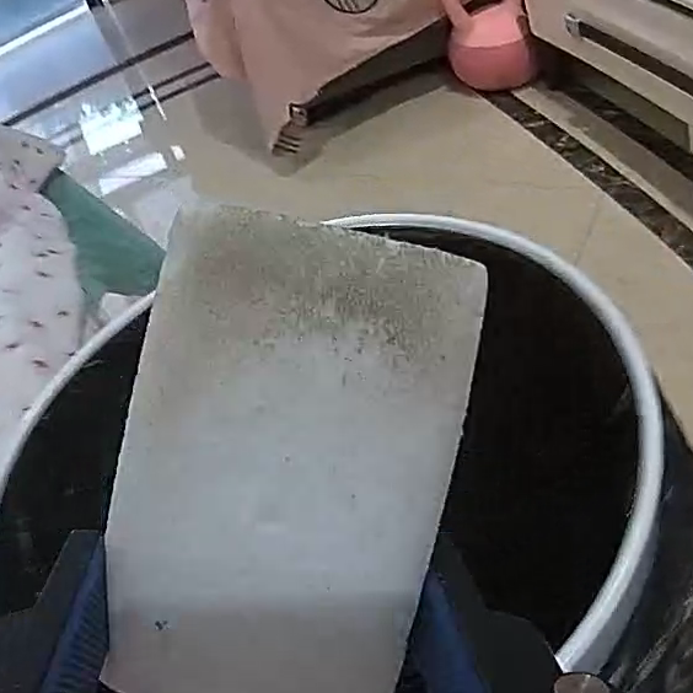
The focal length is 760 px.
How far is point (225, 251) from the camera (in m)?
0.11
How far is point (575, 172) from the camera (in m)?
1.08
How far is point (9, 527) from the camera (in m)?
0.23
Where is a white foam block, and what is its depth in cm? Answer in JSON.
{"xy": [302, 379], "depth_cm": 10.4}
